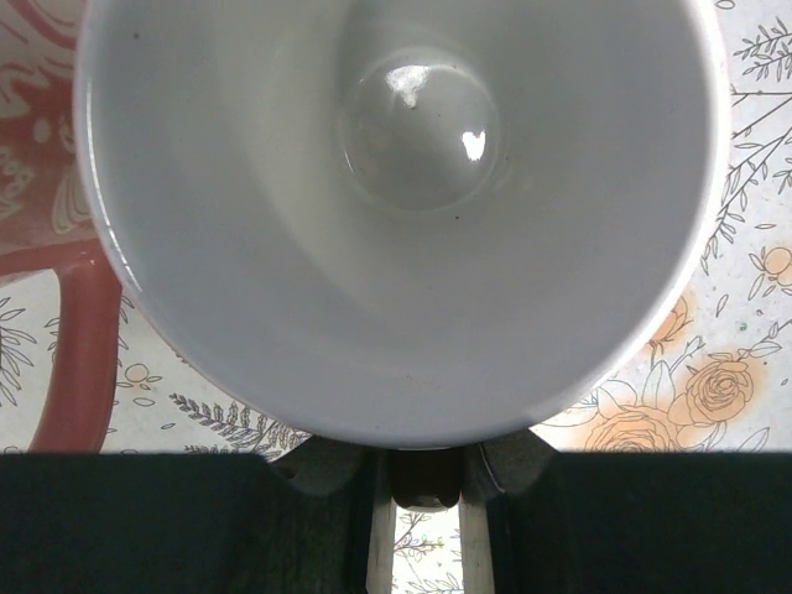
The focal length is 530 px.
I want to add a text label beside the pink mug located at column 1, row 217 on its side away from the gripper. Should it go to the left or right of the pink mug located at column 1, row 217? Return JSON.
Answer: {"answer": "left"}
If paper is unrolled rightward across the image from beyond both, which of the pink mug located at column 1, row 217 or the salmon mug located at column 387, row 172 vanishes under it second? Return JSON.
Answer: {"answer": "the salmon mug"}
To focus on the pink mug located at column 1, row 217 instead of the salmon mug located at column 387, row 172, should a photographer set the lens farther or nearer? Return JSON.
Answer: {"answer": "nearer"}
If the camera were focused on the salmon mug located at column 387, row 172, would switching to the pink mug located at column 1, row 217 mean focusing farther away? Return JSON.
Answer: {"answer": "no"}
